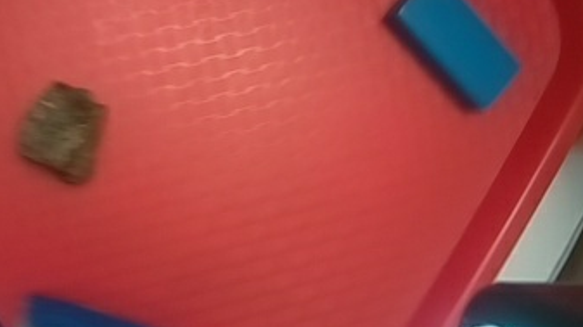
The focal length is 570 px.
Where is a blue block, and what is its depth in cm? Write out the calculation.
Location: (454, 40)
Edges: (428, 67), (481, 17)
Apparent size = sqrt((481 - 428)^2 + (67 - 17)^2) = 73 px
Actual size: about 3.4 cm
Distance = focal length * actual size / apparent size = 570 * 3.4 / 73 = 26.5 cm
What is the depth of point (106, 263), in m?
0.260
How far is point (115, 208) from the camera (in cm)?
26.0
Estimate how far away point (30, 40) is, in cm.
25.2
